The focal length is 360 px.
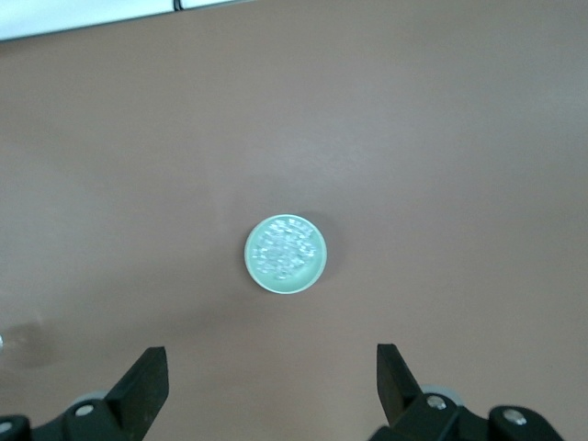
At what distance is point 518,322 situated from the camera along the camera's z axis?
68.2 cm

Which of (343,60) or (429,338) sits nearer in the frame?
(343,60)

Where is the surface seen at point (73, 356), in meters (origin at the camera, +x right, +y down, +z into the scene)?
(-0.406, 0.246, 0.641)

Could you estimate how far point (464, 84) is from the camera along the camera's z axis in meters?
0.645

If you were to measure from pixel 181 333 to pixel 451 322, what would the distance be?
0.508m

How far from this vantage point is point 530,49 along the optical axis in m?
0.647

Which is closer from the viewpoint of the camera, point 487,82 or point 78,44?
point 78,44

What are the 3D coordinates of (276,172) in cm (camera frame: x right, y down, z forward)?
(-3.6, -8.9, 63.8)

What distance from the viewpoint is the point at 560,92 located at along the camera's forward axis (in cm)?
65.5

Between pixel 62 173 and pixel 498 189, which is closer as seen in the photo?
pixel 62 173

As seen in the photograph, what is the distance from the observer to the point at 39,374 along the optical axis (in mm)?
641

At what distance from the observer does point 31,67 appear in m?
0.604

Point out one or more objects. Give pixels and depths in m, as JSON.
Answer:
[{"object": "bowl", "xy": [286, 288], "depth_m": 0.618}]

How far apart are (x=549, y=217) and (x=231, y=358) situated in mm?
659

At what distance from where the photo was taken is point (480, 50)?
25.28 inches

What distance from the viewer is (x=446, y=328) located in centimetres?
67.5

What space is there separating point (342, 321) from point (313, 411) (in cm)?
18.4

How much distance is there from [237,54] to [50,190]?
407 mm
